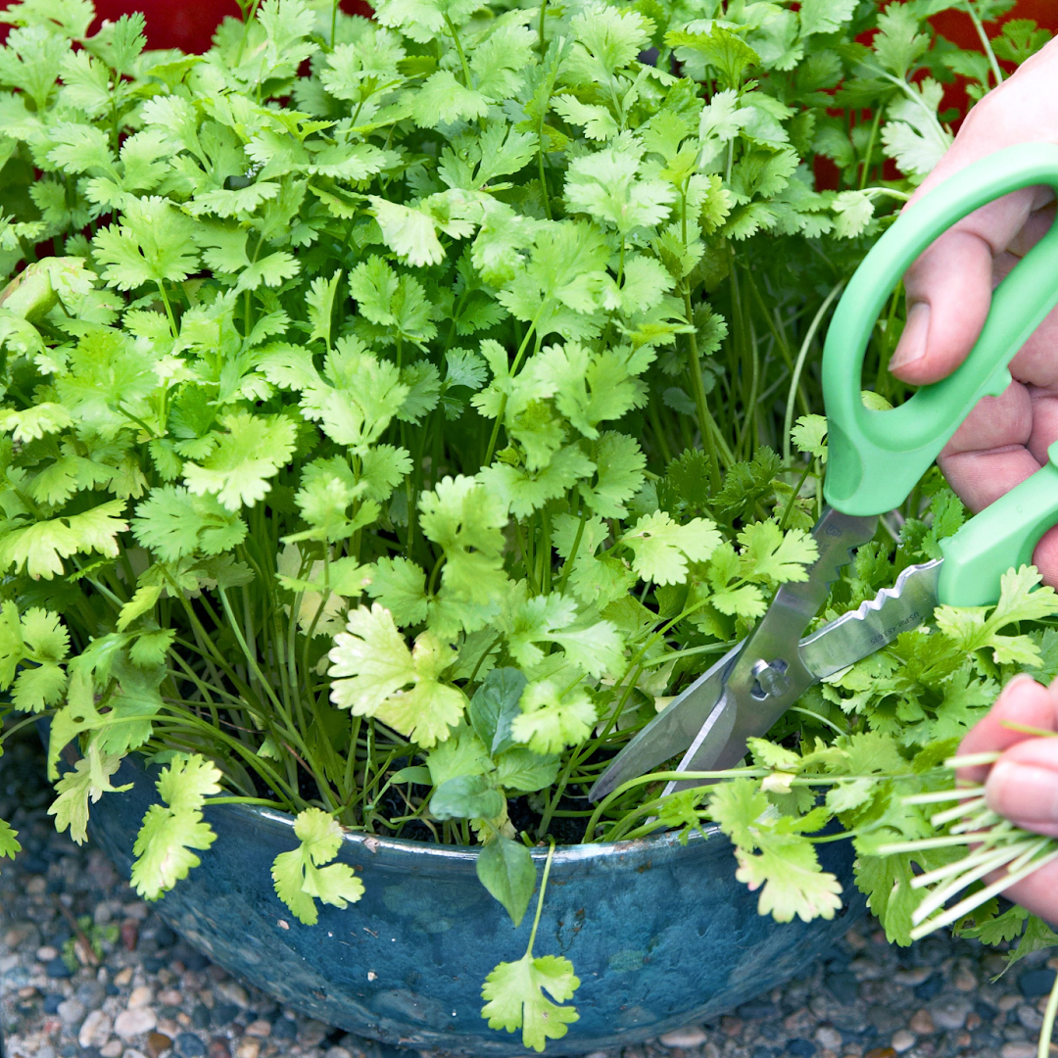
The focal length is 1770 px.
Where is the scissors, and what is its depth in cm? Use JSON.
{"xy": [916, 446], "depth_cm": 45.2}
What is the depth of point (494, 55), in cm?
48.6
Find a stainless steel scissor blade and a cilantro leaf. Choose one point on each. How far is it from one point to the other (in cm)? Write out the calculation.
Stainless steel scissor blade: pixel (755, 671), depth ≈ 45.8 cm
Cilantro leaf: pixel (313, 869), depth ≈ 43.2 cm
Difference across the image ≈ 11.8 cm
Depth difference = 45.8 - 43.2 = 2.6 cm
Straight-line distance = sqrt(difference across the image^2 + depth difference^2) = sqrt(11.8^2 + 2.6^2) = 12.1 cm
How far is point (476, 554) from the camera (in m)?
0.415
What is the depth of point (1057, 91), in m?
0.501
